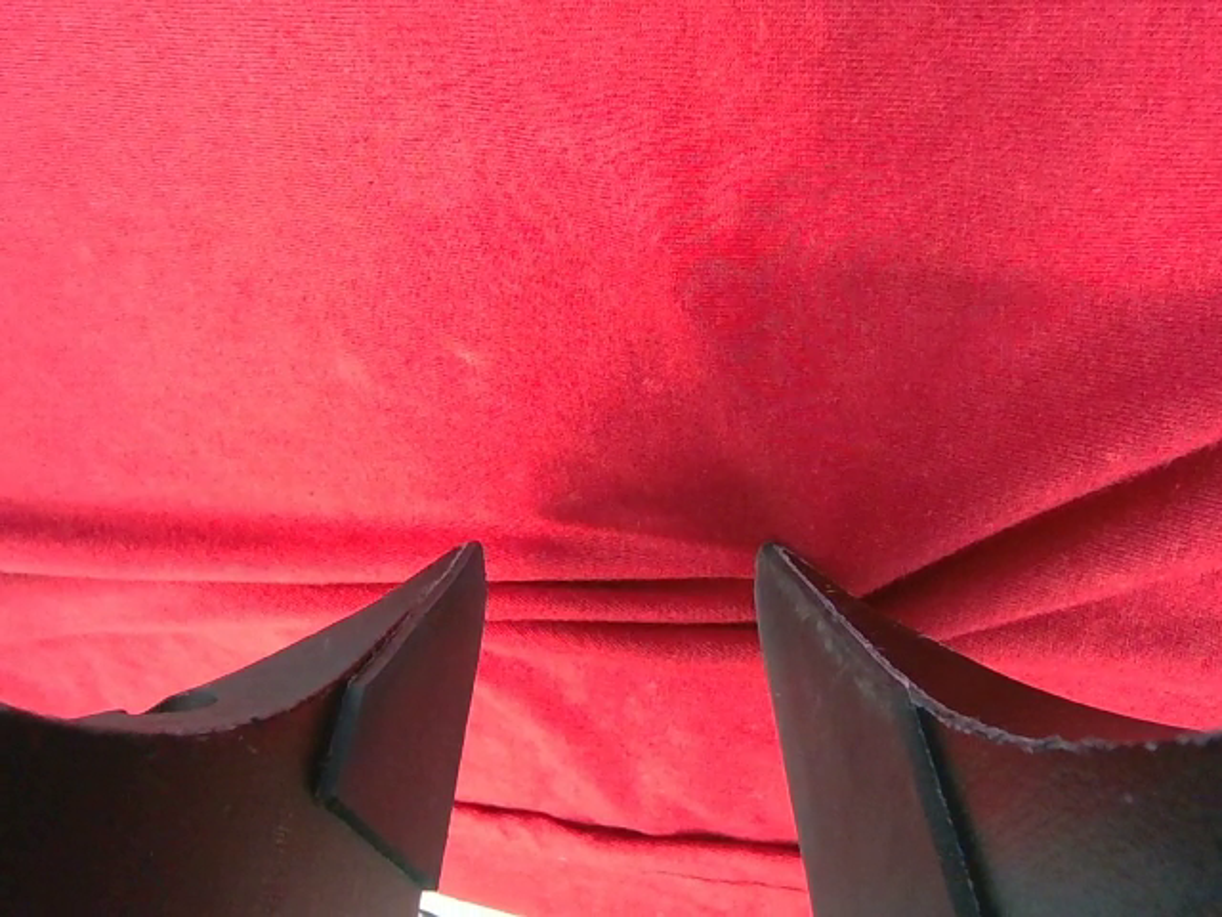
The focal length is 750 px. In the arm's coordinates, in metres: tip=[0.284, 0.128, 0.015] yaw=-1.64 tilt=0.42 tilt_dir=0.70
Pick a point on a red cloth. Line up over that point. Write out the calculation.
Red cloth: at (621, 295)
Going straight down, the gripper lands at: (630, 538)
Offset right in the image ~ -0.002 m
Offset up in the image ~ 0.053 m
Image right, in the arm's axes = (cos(yaw), sin(yaw)) = (cos(-1.64), sin(-1.64)) = (-0.069, -0.998)
Image up, in the arm's axes = (-sin(yaw), cos(yaw)) = (0.998, -0.069)
Move = offset right * image right + offset up * image up = -0.002 * (-0.069, -0.998) + 0.053 * (0.998, -0.069) = (0.053, -0.002) m
Target = tip + move = (0.284, 0.128) + (0.053, -0.002) = (0.337, 0.126) m
Length of the move = sqrt(0.053**2 + (-0.002)**2) = 0.053 m
Lined up to begin with (within 0.02 m)? 0.053 >= 0.02, so no
